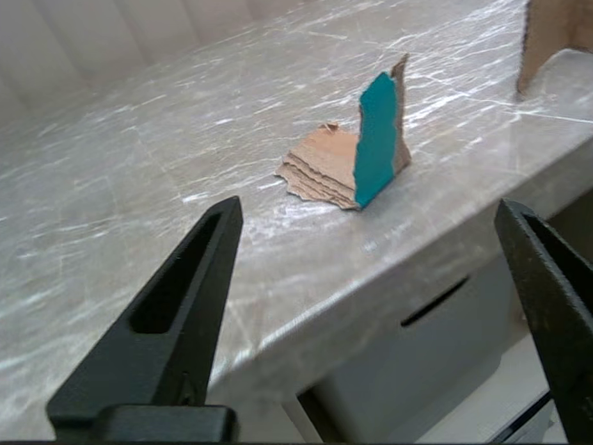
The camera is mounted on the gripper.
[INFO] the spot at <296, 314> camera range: 6.1 inches
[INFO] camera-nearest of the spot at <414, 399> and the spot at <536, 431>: the spot at <414, 399>
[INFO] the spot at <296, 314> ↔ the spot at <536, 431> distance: 24.6 inches
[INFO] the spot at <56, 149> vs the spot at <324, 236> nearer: the spot at <324, 236>
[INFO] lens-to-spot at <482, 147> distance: 8.0 inches
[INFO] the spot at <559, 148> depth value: 7.2 inches
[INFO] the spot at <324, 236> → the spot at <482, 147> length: 3.7 inches
